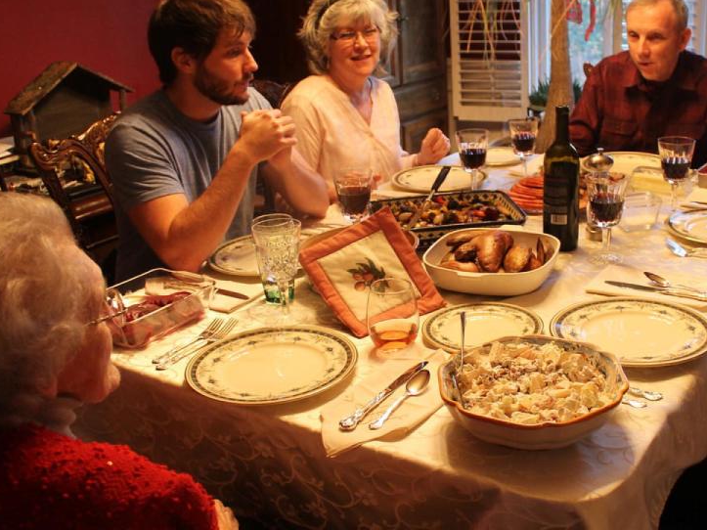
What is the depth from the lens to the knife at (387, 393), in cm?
122.0
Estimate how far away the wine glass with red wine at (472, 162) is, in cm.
223.2
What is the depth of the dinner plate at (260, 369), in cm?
136.0
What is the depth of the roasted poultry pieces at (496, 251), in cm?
164.3
